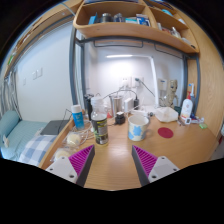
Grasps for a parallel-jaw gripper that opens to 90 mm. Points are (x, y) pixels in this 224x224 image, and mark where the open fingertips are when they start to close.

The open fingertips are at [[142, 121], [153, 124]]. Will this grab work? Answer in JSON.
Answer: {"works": false, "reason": "finger_hits_object"}

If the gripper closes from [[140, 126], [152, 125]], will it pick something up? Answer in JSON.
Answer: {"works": true}

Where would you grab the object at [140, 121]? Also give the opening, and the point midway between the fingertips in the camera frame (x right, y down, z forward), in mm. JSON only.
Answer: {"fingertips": [[126, 128], [148, 129]], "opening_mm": 90, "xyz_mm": [100, 68, 329]}

